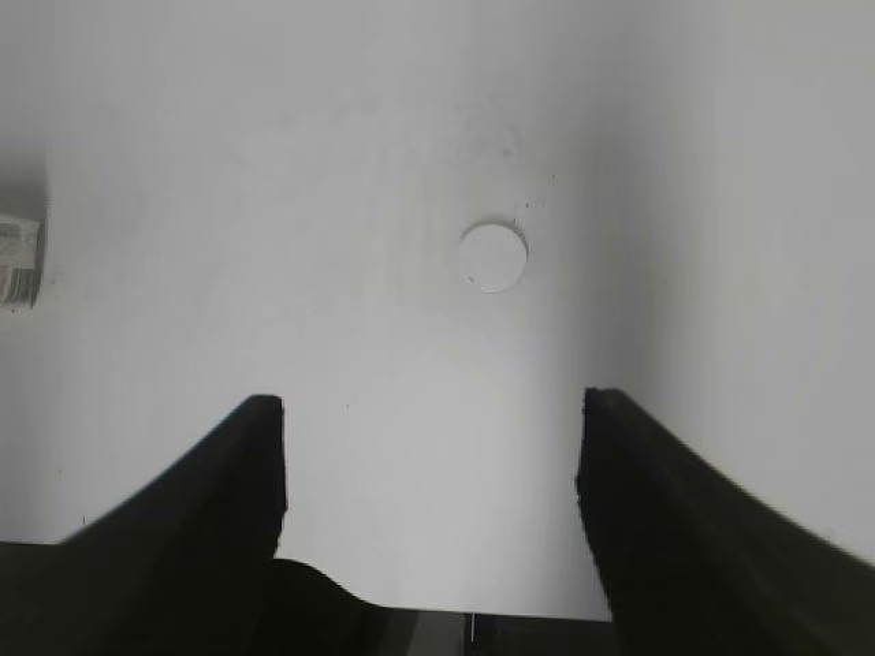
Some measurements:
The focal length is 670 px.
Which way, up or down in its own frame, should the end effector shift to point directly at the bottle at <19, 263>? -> down
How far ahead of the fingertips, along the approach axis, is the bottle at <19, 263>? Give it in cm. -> 27.0 cm
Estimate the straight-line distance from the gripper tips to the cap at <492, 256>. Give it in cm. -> 26.1 cm
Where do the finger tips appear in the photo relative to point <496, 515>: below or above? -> above
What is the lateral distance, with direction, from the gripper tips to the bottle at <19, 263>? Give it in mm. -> 233 mm to the left
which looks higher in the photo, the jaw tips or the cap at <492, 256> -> the cap at <492, 256>
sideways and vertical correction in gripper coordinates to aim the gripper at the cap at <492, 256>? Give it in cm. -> 3.7 cm to the right, then 5.8 cm down
